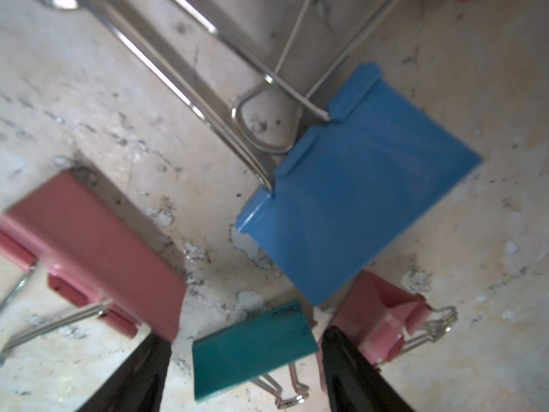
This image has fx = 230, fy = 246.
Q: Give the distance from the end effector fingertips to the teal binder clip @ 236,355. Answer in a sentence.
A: The straight-line distance between the gripper tips and the teal binder clip @ 236,355 is 0.009 meters.
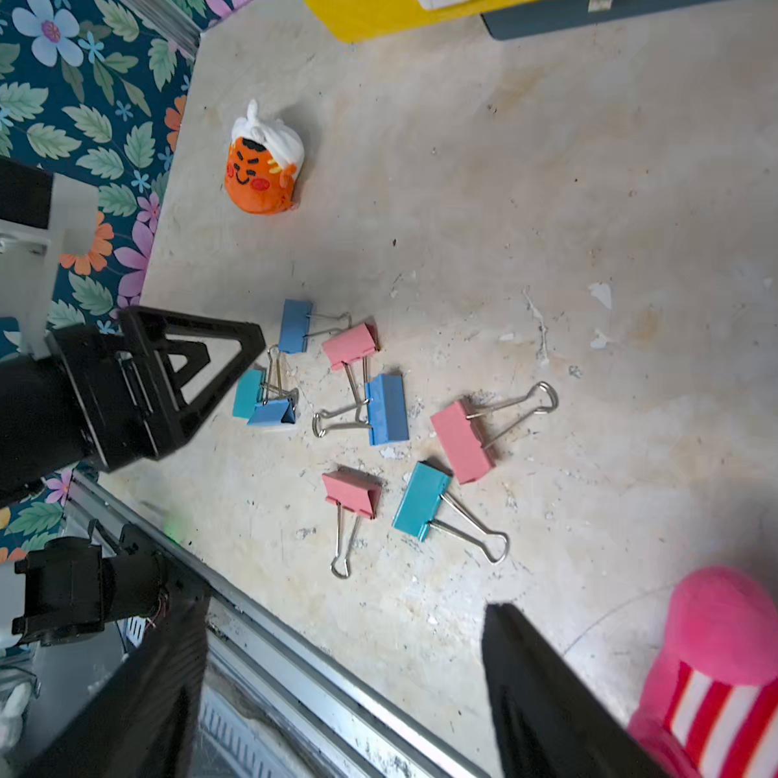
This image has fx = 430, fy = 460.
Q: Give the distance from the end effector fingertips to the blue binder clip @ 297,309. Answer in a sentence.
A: The straight-line distance between the gripper tips and the blue binder clip @ 297,309 is 0.375 meters.
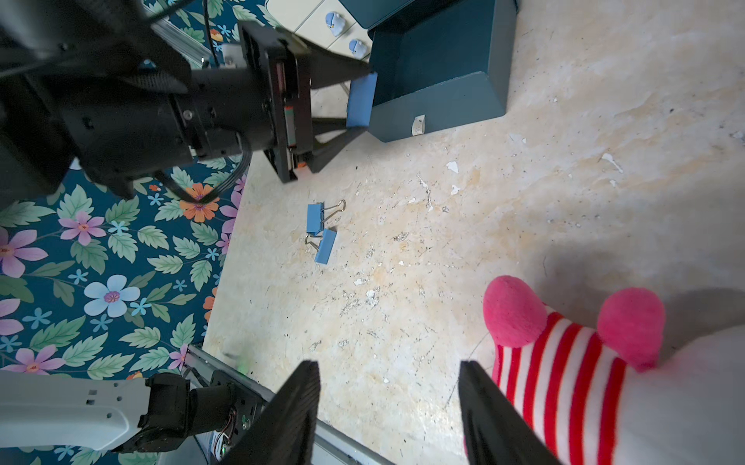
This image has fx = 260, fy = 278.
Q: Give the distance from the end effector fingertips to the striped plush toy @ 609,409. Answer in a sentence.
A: The straight-line distance between the gripper tips and the striped plush toy @ 609,409 is 0.118 meters.
